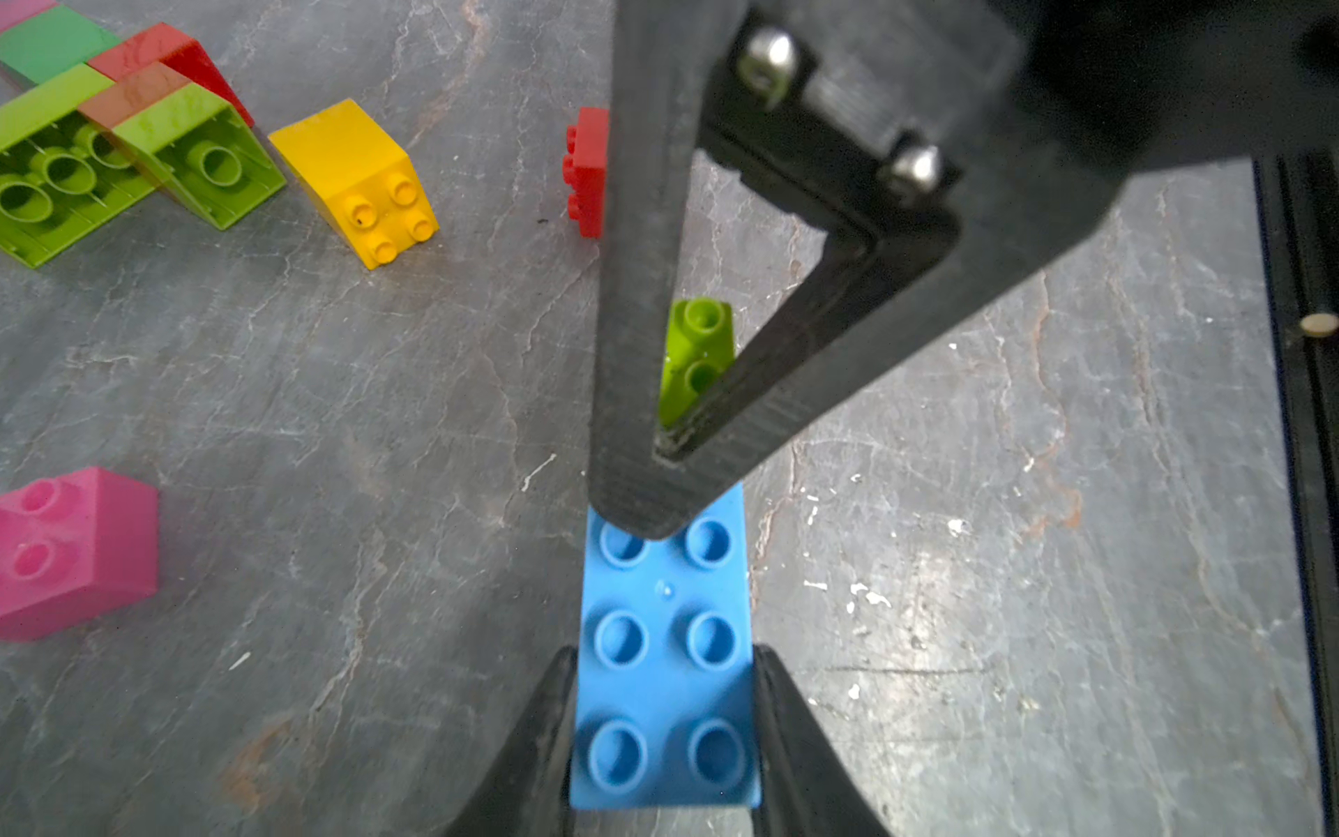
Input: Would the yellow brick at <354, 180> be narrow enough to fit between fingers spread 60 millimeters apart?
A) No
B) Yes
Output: B
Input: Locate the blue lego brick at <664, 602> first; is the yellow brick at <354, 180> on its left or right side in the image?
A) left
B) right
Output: A
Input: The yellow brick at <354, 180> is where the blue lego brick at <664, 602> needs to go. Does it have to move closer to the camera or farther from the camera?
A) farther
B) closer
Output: A
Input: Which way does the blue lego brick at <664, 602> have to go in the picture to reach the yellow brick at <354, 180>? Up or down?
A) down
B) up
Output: B
